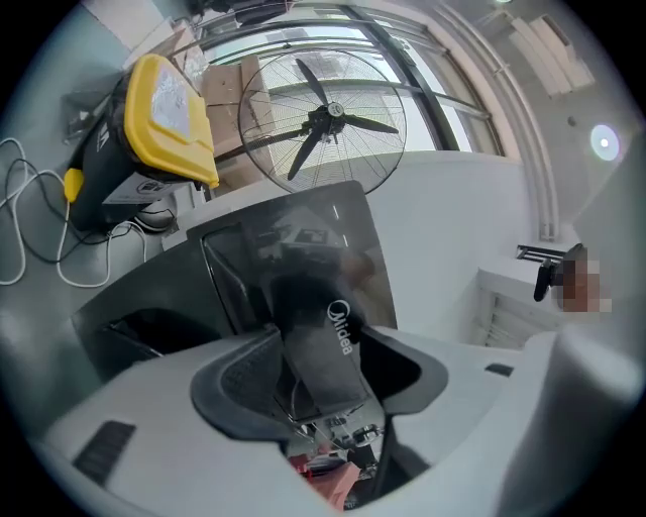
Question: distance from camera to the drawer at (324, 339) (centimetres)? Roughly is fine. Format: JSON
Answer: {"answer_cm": 9}

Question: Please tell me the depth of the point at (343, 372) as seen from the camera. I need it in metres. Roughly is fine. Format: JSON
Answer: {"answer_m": 0.09}

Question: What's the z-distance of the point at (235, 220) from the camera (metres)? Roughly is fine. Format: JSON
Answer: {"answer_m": 0.08}

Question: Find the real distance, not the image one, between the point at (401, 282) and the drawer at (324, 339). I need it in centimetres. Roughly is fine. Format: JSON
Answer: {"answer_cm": 113}

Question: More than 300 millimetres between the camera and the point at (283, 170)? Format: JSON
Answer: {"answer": true}

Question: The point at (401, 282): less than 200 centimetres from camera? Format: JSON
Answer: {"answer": true}

